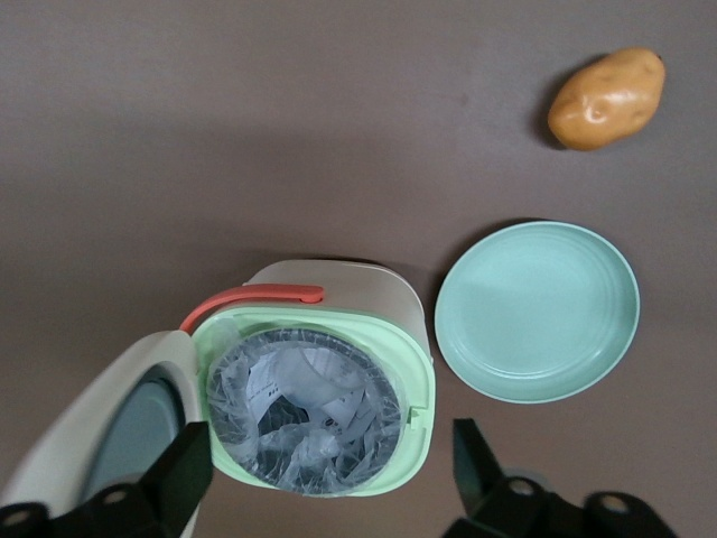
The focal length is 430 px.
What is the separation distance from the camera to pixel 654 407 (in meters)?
0.476

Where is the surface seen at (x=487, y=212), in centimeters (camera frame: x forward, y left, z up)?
(42.7, -12.3, 5.7)

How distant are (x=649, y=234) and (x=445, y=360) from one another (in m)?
0.240

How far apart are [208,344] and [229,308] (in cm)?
3.1

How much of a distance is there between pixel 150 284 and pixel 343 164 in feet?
0.845

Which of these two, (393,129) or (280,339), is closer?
(280,339)

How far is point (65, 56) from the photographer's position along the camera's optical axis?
418mm

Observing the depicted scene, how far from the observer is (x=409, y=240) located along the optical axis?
17.43 inches

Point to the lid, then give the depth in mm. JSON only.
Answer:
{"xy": [102, 426], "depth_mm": 198}

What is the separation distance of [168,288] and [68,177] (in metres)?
0.155

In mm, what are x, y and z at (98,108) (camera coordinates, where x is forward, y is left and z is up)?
(431, 267, 163)

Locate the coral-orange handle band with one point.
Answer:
[255,296]

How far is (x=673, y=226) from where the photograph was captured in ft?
1.361

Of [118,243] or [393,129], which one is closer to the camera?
[393,129]

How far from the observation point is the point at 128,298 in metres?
0.493

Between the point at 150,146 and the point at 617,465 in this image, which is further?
the point at 617,465

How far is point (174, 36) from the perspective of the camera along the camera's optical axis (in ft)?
1.325

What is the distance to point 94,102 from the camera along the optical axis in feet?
1.408

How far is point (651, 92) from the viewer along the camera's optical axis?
33.5 cm
